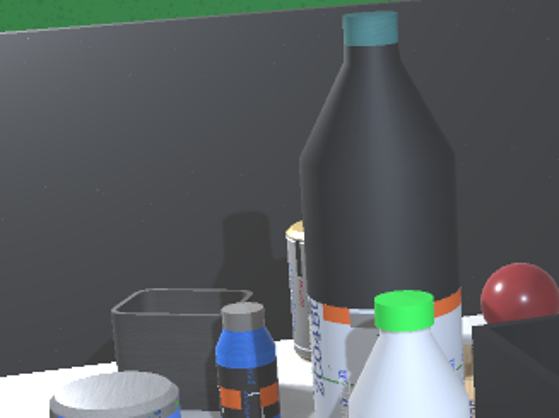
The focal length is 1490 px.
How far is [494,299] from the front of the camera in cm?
121.7

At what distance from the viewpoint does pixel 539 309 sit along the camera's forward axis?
1.207 m

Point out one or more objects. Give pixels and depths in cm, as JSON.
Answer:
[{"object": "bottle", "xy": [247, 376], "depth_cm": 104.7}]

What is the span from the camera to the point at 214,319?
1.111m

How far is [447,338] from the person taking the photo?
2.713 feet

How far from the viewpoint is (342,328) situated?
2.689 feet

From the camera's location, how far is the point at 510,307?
1208 mm

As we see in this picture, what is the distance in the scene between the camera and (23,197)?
4.490 feet
